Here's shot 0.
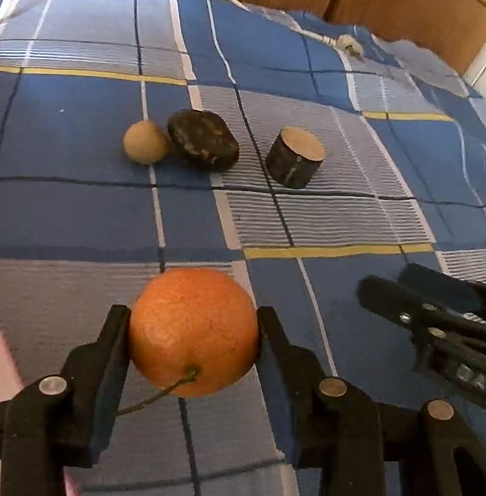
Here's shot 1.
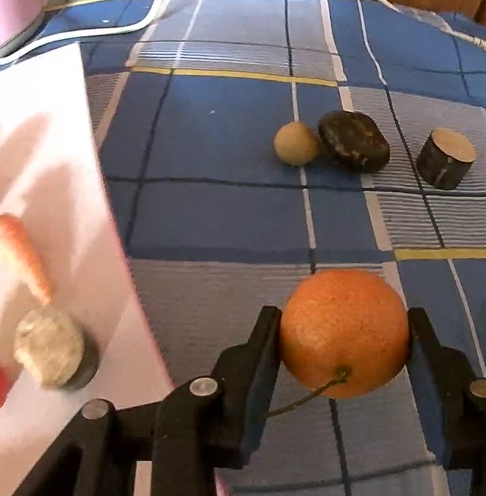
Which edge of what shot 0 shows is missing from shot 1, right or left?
Right.
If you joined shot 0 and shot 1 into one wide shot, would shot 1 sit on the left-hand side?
Yes.
